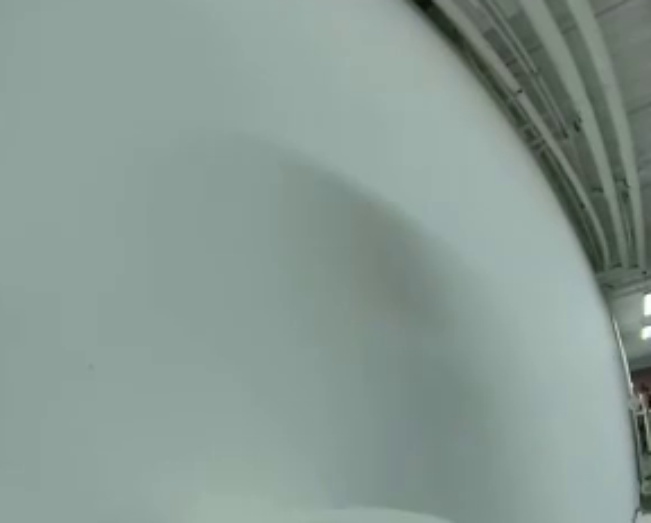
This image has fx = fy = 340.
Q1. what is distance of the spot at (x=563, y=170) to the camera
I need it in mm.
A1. 1773

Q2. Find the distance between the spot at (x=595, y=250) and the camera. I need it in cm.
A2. 244.1

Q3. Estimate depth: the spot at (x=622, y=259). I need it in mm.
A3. 2521

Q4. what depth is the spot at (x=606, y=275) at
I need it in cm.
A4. 265.9

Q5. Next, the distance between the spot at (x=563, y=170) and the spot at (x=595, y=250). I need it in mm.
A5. 1132

